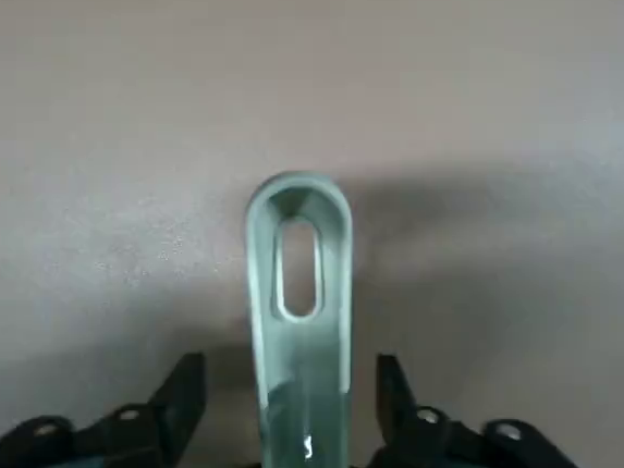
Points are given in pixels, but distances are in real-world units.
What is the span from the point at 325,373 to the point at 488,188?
13.3 centimetres

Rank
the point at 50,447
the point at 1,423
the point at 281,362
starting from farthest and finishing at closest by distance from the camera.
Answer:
the point at 1,423 → the point at 281,362 → the point at 50,447

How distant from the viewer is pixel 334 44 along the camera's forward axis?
212 mm

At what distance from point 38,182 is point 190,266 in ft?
0.278

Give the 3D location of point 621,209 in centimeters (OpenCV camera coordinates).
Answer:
(16.2, -1.3, 21.9)

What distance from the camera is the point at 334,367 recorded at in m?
0.143

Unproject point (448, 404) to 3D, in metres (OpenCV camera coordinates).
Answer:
(0.070, 0.088, 0.216)

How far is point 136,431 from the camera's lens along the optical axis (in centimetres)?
9.7

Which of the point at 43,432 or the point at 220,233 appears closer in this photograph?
the point at 43,432

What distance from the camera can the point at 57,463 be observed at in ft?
0.311

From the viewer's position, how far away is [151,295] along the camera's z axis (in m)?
0.209

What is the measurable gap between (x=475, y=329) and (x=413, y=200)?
0.241ft

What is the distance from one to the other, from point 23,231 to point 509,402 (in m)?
0.260

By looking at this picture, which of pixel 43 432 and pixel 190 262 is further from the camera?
pixel 190 262

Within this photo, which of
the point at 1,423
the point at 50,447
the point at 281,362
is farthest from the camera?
the point at 1,423

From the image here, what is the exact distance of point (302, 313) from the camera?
211mm

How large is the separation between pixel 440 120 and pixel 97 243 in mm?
183

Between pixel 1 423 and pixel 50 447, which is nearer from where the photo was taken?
pixel 50 447

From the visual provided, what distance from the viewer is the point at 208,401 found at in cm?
21.1

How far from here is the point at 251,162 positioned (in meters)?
0.211

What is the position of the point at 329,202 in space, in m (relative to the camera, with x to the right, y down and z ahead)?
(0.005, -0.009, 0.120)

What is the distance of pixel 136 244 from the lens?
209 mm

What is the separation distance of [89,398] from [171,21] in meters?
0.192
